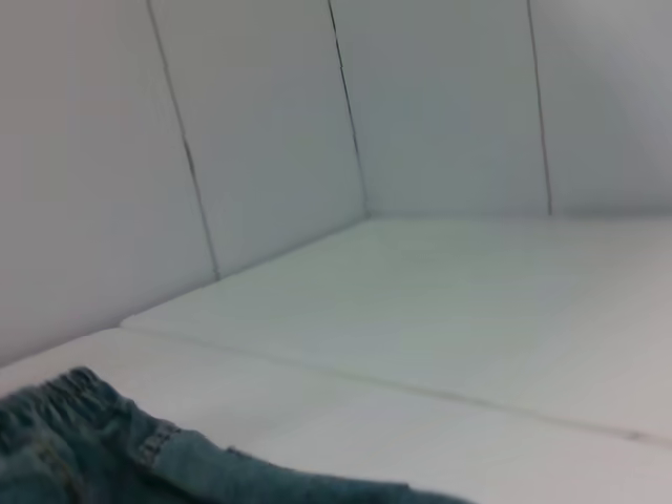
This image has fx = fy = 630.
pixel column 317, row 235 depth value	117.2 centimeters.
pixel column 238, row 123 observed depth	105.0 centimeters.
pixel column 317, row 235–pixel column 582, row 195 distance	45.9 centimeters.
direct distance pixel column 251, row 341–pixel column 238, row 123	46.3 centimeters.
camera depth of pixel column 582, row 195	96.9 centimeters.
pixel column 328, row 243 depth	112.6 centimeters.
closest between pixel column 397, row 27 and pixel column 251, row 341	Pixel column 251, row 341.
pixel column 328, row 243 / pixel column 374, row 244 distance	10.9 centimeters.
